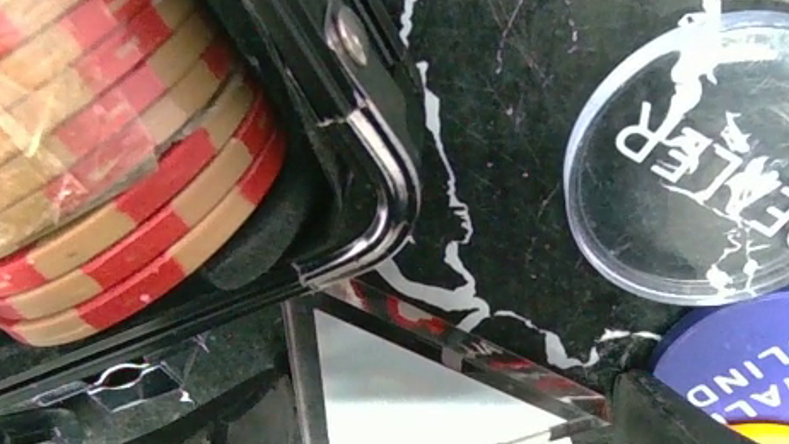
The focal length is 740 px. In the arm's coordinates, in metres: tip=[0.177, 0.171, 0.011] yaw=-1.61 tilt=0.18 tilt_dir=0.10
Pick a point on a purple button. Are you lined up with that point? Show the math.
Purple button: at (779, 357)
Going straight down, the gripper lands at: (447, 385)
Error right in the image: about 0.064 m
Error up in the image: about 0.010 m
Image right, in the arm's axes = (cos(yaw), sin(yaw)) = (cos(-1.61), sin(-1.61)) = (-0.039, -0.999)
Image up, in the arm's axes = (-sin(yaw), cos(yaw)) = (0.999, -0.039)
Move = error right * image right + error up * image up = 0.064 * (-0.039, -0.999) + 0.010 * (0.999, -0.039) = (0.007, -0.064) m
Target = tip + move = (0.177, 0.171) + (0.007, -0.064) = (0.184, 0.107) m
Distance to move = sqrt(0.007^2 + (-0.064)^2) = 0.064 m
Lined up (within 0.02 m)? 0.064 >= 0.02, so no
